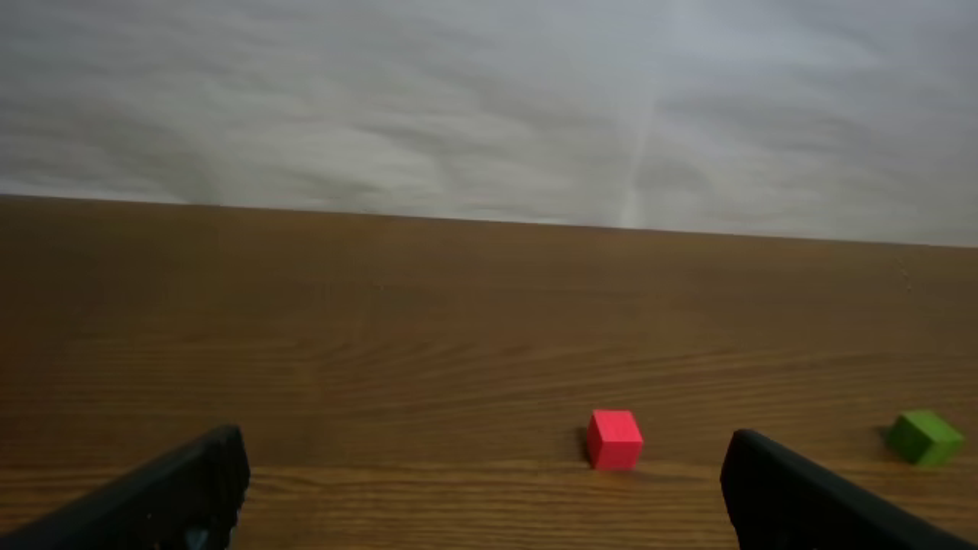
(1) If the green cube at column 925, row 440 were shoved straight away from the red cube at column 613, row 430, which way would it slide in the camera's view, left or right?
Solution: right
(2) Suppose the robot picks up the green cube at column 925, row 440, then the red cube at column 613, row 430. Which way does its hand move between the picks, left or right?
Solution: left
